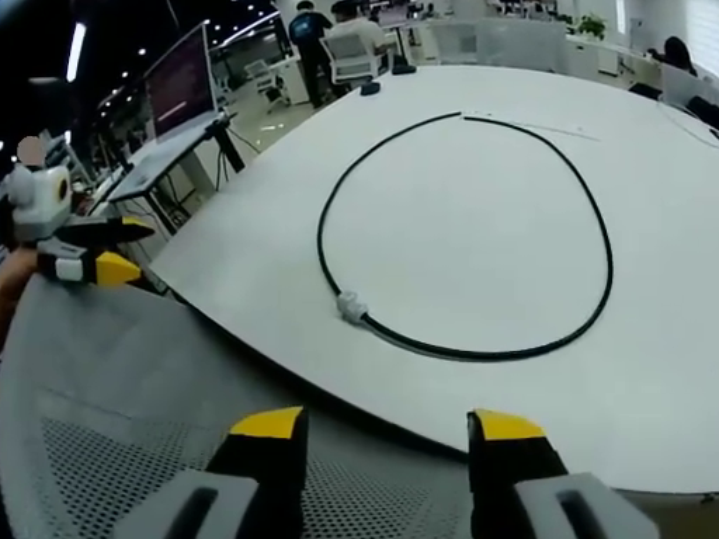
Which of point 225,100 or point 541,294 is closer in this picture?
point 541,294

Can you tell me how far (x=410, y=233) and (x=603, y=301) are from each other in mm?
221

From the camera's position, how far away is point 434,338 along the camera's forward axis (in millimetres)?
243

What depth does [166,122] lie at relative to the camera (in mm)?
603

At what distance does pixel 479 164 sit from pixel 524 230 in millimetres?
153

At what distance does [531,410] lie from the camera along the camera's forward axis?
0.579 feet

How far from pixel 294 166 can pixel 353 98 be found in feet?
1.364

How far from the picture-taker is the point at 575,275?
236 millimetres

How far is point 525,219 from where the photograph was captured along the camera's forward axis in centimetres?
30.1

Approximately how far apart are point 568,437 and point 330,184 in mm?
452

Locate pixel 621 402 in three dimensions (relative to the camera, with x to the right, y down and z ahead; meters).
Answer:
(0.205, 0.104, 0.147)

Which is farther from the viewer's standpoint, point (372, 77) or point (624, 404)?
point (372, 77)

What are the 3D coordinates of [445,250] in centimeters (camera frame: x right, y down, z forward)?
(9.1, -2.1, 30.5)

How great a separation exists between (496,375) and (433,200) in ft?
0.780

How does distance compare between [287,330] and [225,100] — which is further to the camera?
[225,100]

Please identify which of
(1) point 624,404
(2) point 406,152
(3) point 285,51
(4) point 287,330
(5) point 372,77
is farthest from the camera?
(3) point 285,51

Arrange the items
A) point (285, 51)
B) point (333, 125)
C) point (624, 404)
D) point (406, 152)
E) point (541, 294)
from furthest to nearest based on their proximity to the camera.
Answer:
point (285, 51) → point (333, 125) → point (406, 152) → point (541, 294) → point (624, 404)

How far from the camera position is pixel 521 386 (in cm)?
19.2

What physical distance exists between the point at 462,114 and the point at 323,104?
334.3 centimetres

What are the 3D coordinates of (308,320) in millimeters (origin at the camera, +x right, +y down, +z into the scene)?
(-53, 52, 296)

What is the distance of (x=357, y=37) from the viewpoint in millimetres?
1968

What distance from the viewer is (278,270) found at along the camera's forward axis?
362 mm

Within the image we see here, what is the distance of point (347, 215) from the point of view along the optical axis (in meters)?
0.394
